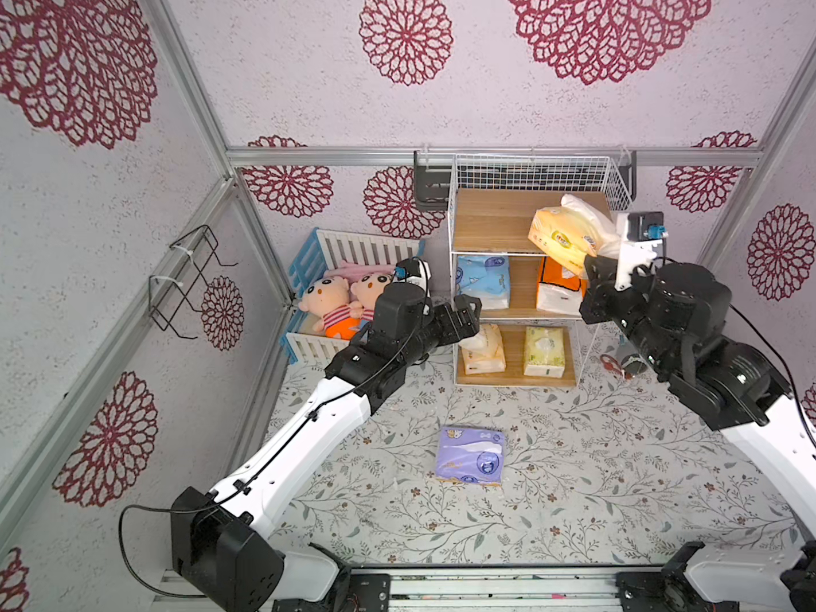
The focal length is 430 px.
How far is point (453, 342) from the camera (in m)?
0.67
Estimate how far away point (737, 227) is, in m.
1.08
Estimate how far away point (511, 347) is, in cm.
108.6
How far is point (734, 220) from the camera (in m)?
1.06
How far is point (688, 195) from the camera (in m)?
1.06
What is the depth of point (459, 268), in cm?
89.6
